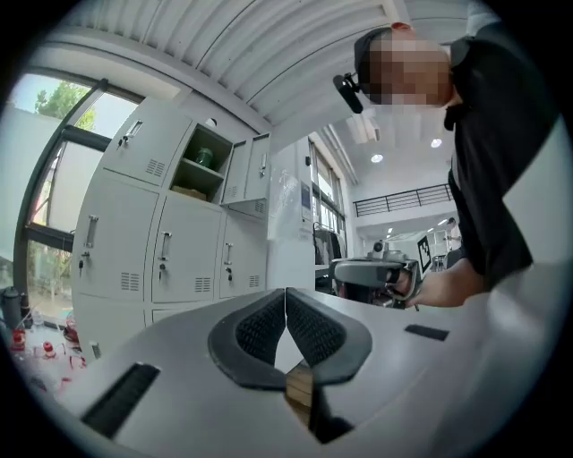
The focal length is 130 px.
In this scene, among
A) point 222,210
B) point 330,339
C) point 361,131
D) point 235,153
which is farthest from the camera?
point 361,131

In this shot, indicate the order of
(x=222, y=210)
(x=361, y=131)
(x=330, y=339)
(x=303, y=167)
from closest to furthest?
(x=330, y=339)
(x=222, y=210)
(x=303, y=167)
(x=361, y=131)

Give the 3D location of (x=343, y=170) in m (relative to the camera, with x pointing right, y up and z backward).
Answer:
(2.569, 2.506, -5.560)

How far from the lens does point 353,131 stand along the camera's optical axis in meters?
3.878

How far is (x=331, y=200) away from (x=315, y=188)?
1.166 meters

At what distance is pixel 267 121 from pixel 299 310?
7.016ft

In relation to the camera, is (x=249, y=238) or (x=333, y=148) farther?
(x=333, y=148)

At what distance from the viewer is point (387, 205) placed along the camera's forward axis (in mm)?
5468

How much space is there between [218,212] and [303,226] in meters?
1.647

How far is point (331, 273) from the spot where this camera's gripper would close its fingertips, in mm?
75

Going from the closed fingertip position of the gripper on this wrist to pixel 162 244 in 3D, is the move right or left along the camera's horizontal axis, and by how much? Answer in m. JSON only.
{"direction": "left", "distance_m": 0.479}

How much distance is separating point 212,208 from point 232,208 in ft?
0.365

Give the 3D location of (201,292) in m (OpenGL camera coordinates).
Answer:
(-0.366, -0.288, -0.498)

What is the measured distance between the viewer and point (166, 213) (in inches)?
17.12

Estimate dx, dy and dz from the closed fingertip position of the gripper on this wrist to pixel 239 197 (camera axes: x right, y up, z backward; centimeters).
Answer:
(-22.9, 19.0, -50.4)

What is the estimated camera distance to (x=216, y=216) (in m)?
0.611

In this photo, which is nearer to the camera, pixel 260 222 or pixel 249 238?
pixel 249 238

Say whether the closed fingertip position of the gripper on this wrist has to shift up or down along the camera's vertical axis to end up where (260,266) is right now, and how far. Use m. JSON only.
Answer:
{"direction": "down", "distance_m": 0.188}

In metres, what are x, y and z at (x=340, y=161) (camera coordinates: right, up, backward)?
(2.284, 2.715, -5.131)

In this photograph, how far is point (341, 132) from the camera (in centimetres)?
403.1

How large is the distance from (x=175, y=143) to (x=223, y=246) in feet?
1.802

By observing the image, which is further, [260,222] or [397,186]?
[397,186]

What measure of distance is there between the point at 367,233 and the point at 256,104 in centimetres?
722.1

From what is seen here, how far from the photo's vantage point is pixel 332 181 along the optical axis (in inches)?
209.64

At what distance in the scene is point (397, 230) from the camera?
5.694m

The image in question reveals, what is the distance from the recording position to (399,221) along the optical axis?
5.123 meters

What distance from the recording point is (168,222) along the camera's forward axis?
437 mm
